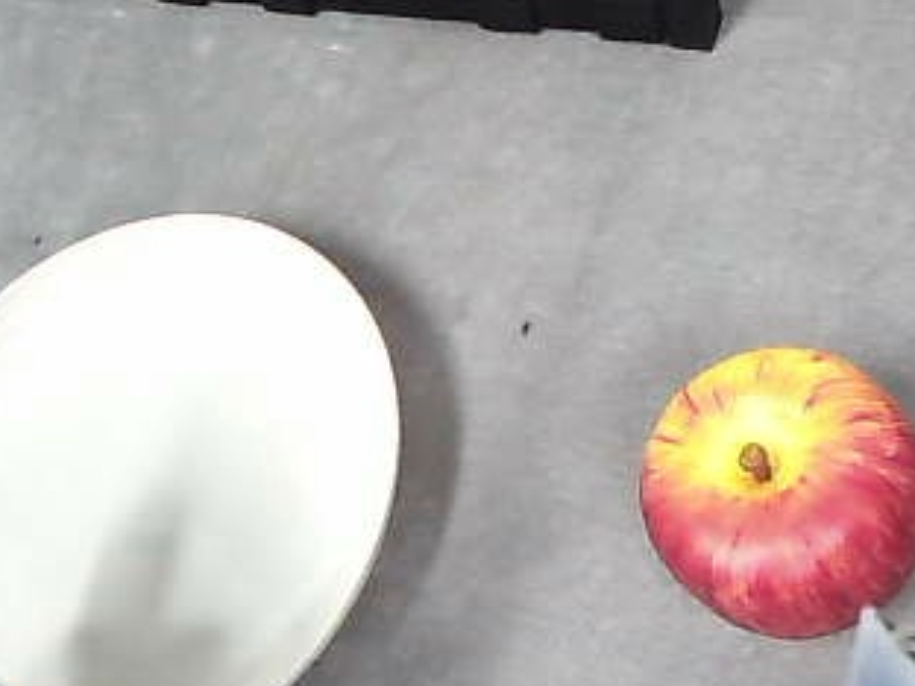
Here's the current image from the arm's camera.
Width-wise, the apple comes in at 7.2 centimeters.
The distance from the camera to the cream round plate is 46.6 centimeters.
